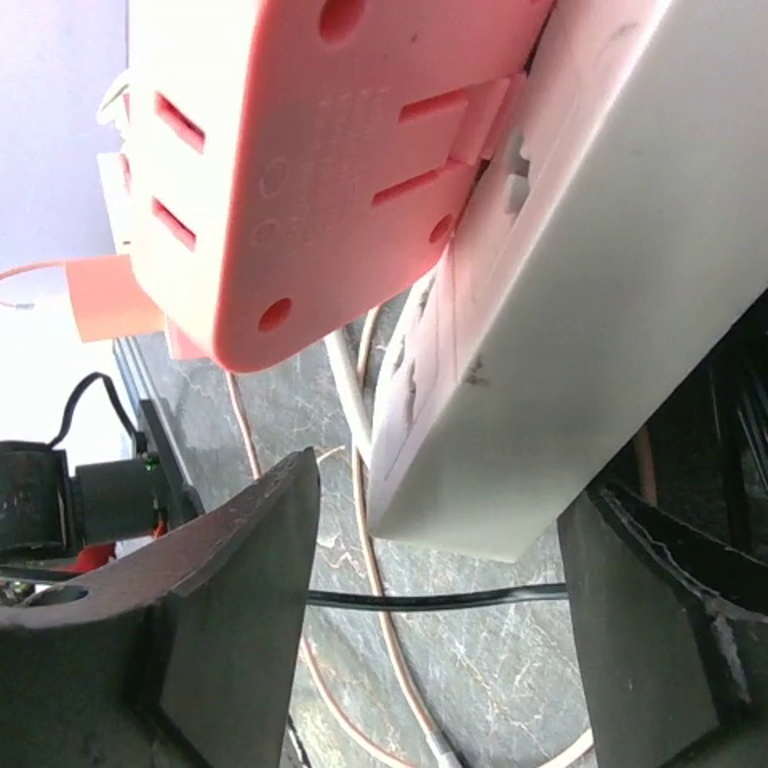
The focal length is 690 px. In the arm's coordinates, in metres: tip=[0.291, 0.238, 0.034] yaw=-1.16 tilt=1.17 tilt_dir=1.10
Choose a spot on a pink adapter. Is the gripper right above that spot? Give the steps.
Pink adapter: at (320, 104)
Where the gripper would land: (435, 464)
Error right in the picture ≈ 0.053 m (as if seen from straight overhead; perspective puts the point's pixel left of the landing spot)
Error up in the picture ≈ 0.054 m
Picture right, in the arm's axes = (cos(yaw), sin(yaw)) = (cos(-1.16), sin(-1.16)) = (0.399, -0.917)
Picture up, in the arm's axes = (-sin(yaw), cos(yaw)) = (0.917, 0.399)
Move = error right × picture right + error up × picture up = 0.053 × (0.399, -0.917) + 0.054 × (0.917, 0.399) = (0.071, -0.027) m
New position = tip + move = (0.291, 0.238) + (0.071, -0.027) = (0.362, 0.211) m
Distance to move = √(0.071² + (-0.027)²) = 0.076 m
Lined up (within 0.02 m)? 0.076 ≥ 0.02, so no
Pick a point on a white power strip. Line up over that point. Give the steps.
White power strip: at (712, 111)
Where the gripper would land: (435, 464)
Error right in the picture ≈ 0.078 m
Error up in the picture ≈ 0.052 m
Picture right, in the arm's axes = (cos(yaw), sin(yaw)) = (cos(-1.16), sin(-1.16)) = (0.399, -0.917)
Picture up, in the arm's axes = (-sin(yaw), cos(yaw)) = (0.917, 0.399)
Move = error right × picture right + error up × picture up = 0.078 × (0.399, -0.917) + 0.052 × (0.917, 0.399) = (0.079, -0.051) m
New position = tip + move = (0.291, 0.238) + (0.079, -0.051) = (0.370, 0.187) m
Distance to move = √(0.079² + (-0.051)²) = 0.094 m
Lined up before moving (within 0.02 m)? 0.094 ≥ 0.02, so no
